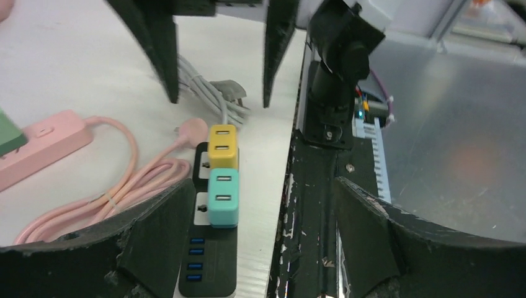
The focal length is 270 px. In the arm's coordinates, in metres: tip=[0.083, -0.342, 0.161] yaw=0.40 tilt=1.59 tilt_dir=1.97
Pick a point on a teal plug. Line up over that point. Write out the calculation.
Teal plug: at (223, 181)
Spot straight below the gripper: (251, 267)
Error right in the image ≈ -0.028 m
Error up in the image ≈ 0.046 m
Image right, in the arm's axes = (cos(yaw), sin(yaw)) = (cos(0.40), sin(0.40)) = (0.921, 0.389)
Image up, in the arm's axes = (-sin(yaw), cos(yaw)) = (-0.389, 0.921)
Move = error right * image right + error up * image up = -0.028 * (0.921, 0.389) + 0.046 * (-0.389, 0.921) = (-0.044, 0.031) m
New position = tip + move = (0.083, -0.342) + (-0.044, 0.031) = (0.039, -0.311) m
Length of the move = sqrt((-0.044)^2 + 0.031^2) = 0.054 m
Lined up to begin with (within 0.02 m)? 0.054 >= 0.02, so no
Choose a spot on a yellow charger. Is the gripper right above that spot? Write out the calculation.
Yellow charger: at (221, 143)
Spot straight below the gripper: (251, 267)
Error right in the image ≈ -0.034 m
Error up in the image ≈ 0.085 m
Image right, in the arm's axes = (cos(yaw), sin(yaw)) = (cos(0.40), sin(0.40)) = (0.921, 0.389)
Image up, in the arm's axes = (-sin(yaw), cos(yaw)) = (-0.389, 0.921)
Move = error right * image right + error up * image up = -0.034 * (0.921, 0.389) + 0.085 * (-0.389, 0.921) = (-0.064, 0.065) m
New position = tip + move = (0.083, -0.342) + (-0.064, 0.065) = (0.019, -0.277) m
Length of the move = sqrt((-0.064)^2 + 0.065^2) = 0.091 m
Lined up (within 0.02 m)? 0.091 >= 0.02, so no
